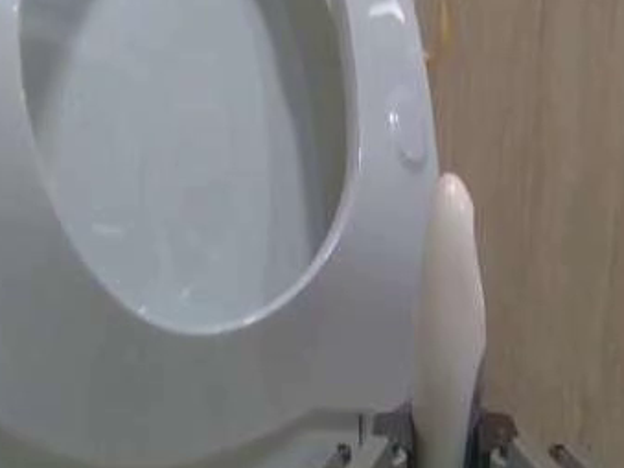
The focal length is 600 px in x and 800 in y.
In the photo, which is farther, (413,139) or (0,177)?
(413,139)

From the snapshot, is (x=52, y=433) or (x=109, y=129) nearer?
(x=52, y=433)

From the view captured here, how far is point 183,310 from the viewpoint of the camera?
425 millimetres

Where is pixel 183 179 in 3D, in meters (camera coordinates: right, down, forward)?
(-0.089, -0.029, 0.451)

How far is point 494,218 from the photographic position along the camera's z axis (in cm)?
80.9

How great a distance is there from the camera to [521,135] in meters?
0.80

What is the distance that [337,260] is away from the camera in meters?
0.41

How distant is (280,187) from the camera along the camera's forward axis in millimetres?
489

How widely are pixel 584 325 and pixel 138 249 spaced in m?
0.51

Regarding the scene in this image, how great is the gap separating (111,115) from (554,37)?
59.9 centimetres

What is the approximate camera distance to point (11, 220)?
313 mm

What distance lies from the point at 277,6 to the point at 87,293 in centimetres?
24.8

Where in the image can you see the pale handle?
[448, 330]

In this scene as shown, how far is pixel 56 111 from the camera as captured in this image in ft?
1.33

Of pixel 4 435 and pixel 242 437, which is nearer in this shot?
pixel 4 435

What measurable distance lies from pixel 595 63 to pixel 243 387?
56.9 cm

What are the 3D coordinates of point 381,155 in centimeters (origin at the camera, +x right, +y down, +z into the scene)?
(5.1, -4.2, 42.9)

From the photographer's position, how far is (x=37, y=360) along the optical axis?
33.4cm
